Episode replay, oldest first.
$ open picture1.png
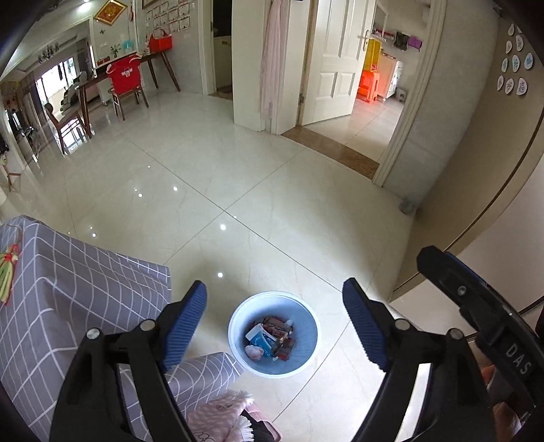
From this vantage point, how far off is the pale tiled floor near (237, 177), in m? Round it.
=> 1.18 m.
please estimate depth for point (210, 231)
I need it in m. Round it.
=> 0.95 m.
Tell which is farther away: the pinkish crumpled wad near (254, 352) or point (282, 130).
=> Point (282, 130).
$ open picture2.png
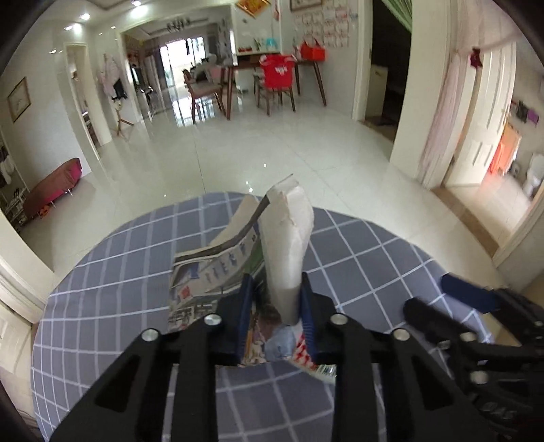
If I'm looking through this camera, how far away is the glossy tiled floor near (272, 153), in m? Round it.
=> 1.65 m.
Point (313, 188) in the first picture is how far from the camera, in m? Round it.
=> 1.16 m.
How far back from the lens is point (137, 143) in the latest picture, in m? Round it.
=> 2.23 m.
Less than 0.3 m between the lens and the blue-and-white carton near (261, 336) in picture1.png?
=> No.
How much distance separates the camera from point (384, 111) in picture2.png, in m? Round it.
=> 2.33 m.
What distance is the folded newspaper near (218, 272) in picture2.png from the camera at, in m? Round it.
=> 0.15 m.
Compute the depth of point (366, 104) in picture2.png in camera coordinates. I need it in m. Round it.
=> 2.06 m.
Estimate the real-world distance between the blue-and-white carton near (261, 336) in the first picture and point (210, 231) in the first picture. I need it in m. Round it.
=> 0.54 m.
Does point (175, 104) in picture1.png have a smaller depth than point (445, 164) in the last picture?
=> No.
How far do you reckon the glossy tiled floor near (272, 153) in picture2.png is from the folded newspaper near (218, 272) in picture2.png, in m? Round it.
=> 1.63 m.
